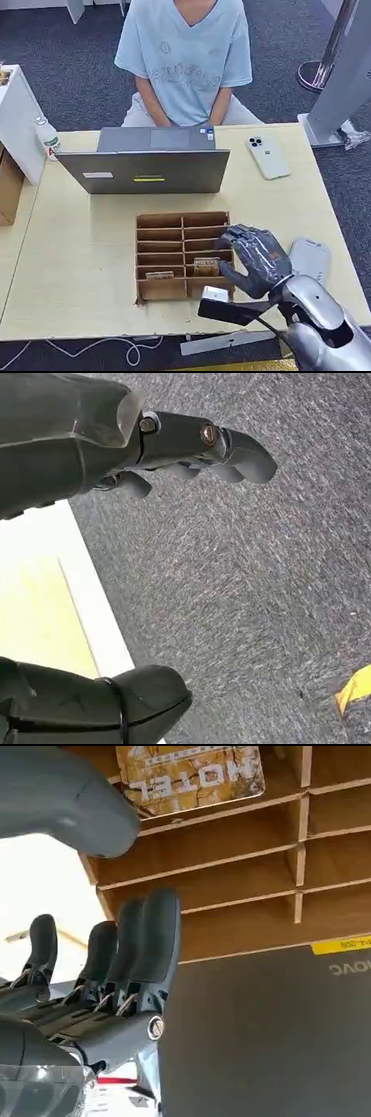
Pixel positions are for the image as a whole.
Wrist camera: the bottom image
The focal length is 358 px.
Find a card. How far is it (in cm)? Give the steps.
Position in the image: (190, 774)
Opposite edges: (121, 781), (264, 781)
Size in the image = 264 - 121 = 143 px
Real size: about 5.6 cm
Distance = focal length * real size / size in the image = 358 * 5.6 / 143 = 14.0 cm
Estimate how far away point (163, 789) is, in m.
0.142
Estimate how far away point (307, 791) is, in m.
0.153
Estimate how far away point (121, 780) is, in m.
0.145
